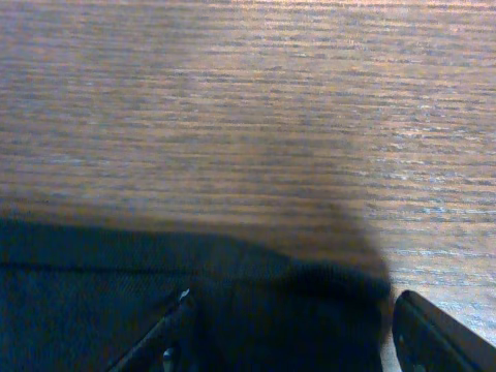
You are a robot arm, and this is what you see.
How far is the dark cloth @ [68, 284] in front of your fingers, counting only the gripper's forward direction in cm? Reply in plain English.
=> Measured along the approach axis, the fingertips are short of the dark cloth by 0.8 centimeters.
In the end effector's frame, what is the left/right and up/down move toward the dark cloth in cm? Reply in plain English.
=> The lateral and vertical move bringing the gripper in line with the dark cloth is 7.0 centimeters to the left and 0.0 centimeters up.
